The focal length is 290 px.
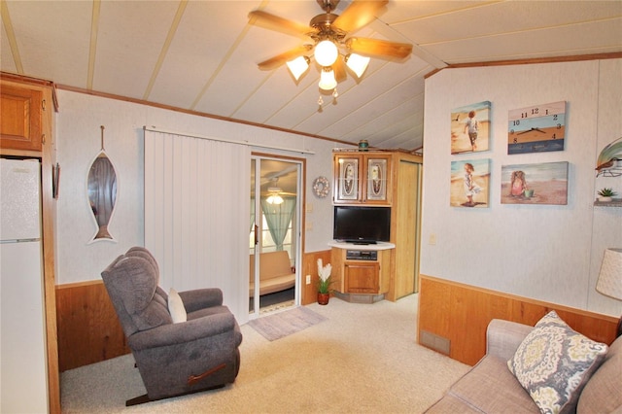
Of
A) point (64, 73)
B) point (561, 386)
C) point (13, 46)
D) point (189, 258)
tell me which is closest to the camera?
point (561, 386)

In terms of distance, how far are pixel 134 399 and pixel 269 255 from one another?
7.28ft

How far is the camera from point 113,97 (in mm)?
2742

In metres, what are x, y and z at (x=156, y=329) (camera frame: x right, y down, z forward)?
(-1.10, 0.88, 2.09)

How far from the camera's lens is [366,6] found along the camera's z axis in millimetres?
1366

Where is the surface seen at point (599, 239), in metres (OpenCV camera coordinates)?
(2.02, 0.23, 2.05)

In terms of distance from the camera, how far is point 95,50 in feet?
6.88

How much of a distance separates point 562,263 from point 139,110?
392cm

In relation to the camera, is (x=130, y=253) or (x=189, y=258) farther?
(x=189, y=258)

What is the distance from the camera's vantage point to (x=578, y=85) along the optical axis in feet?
6.95

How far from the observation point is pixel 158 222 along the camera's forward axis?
2980mm

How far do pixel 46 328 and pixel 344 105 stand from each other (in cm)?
327

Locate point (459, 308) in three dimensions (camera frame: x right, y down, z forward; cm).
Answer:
(140, 96, 276)

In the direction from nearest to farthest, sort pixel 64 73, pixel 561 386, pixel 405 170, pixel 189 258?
pixel 561 386 < pixel 64 73 < pixel 189 258 < pixel 405 170

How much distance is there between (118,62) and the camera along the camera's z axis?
2264 millimetres

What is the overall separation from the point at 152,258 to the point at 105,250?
59 cm

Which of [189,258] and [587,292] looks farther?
[189,258]

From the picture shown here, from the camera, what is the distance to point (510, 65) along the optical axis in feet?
7.99

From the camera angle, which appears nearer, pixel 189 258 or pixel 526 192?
pixel 526 192

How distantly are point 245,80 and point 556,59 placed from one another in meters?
2.51

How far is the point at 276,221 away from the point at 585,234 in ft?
10.4

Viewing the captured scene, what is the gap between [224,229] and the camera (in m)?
3.45

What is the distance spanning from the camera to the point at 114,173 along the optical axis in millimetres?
2775
